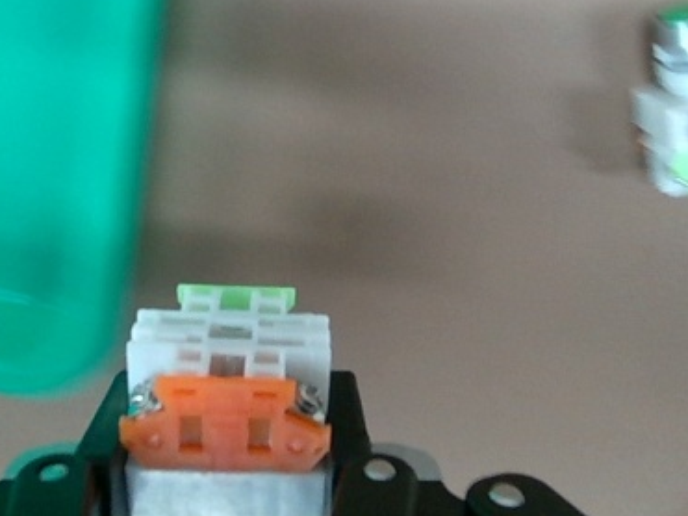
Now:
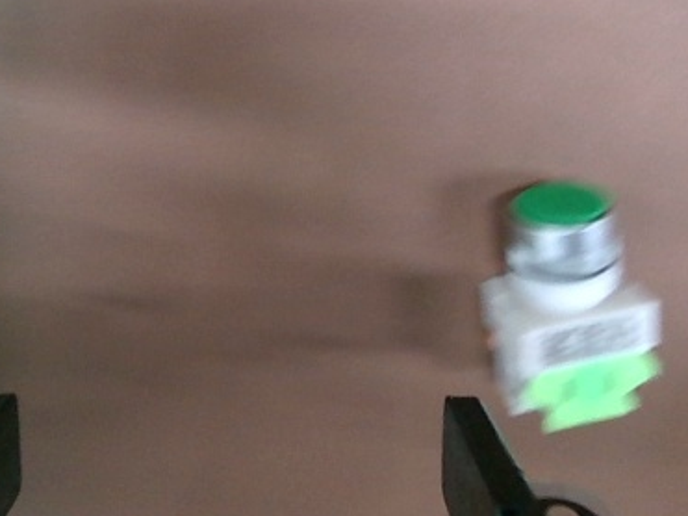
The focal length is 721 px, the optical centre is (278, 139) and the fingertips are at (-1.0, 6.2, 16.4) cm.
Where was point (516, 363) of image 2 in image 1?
[666, 144]
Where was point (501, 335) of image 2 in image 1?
[651, 130]
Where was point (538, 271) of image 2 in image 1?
[679, 63]
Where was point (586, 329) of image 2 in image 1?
out of view
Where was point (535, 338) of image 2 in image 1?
[680, 119]
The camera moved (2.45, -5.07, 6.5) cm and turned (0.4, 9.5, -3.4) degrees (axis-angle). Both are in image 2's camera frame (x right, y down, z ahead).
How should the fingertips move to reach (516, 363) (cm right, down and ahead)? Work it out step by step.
Same point in image 1: (666, 144)
Lens distortion: small
Without the rotation = (666, 144) rotated by (-0.4, -9.5, 3.4) degrees = (522, 167)
Shift in y = 167 - 363 = -196 px
Pixels from centre = 167 - 139 = 28 px
Depth = (focal length * move down - pixels from centre * move ahead) / shift = (721 * (-5.07) - 28 * 6.5) / (-196) = (-3655.47 - 182) / (-196) = -3837.47 / (-196) = 19.6 cm
Right of the camera = (x - centre x) * depth / focal length = (516 - 278) * 19.6 / 721 = 6.5 cm
Down from the camera = (y - centre y) * depth / focal length = (363 - 139) * 19.6 / 721 = 6.1 cm
Offset = (right, down, depth) - fingertips = (6.5, 6.1, 19.6) - (-1.0, 6.2, 16.4) = (7.5, -0.1, 3.2) cm
Between the fingers? no
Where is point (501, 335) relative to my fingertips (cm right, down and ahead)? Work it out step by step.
Same point in image 1: (651, 130)
Lens distortion: small
Without the rotation = (651, 130) rotated by (-0.4, -9.5, 3.4) degrees = (510, 153)
Shift in y = 153 - 335 = -182 px
Pixels from centre = 153 - 139 = 14 px
Depth = (focal length * move down - pixels from centre * move ahead) / shift = (721 * (-5.07) - 14 * 6.5) / (-182) = (-3655.47 - 91) / (-182) = -3746.47 / (-182) = 20.6 cm
Right of the camera = (x - centre x) * depth / focal length = (501 - 278) * 20.6 / 721 = 6.4 cm
Down from the camera = (y - centre y) * depth / focal length = (335 - 139) * 20.6 / 721 = 5.6 cm
Offset = (right, down, depth) - fingertips = (6.4, 5.6, 20.6) - (-1.0, 6.2, 16.4) = (7.4, -0.6, 4.2) cm
Between the fingers? no
